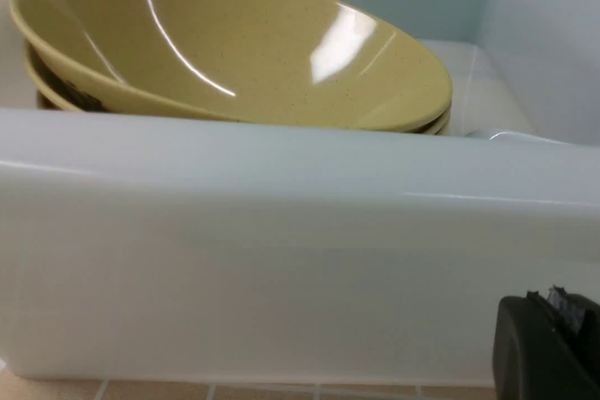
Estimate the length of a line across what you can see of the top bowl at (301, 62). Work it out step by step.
Physical span ≈ 19.5 cm
Opposite edges: (35, 46), (445, 69)
Span in the image = √((445 − 35)² + (69 − 46)²) = 411 px
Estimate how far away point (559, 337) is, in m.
0.09
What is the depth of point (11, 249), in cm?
14.5
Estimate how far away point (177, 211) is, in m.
0.13
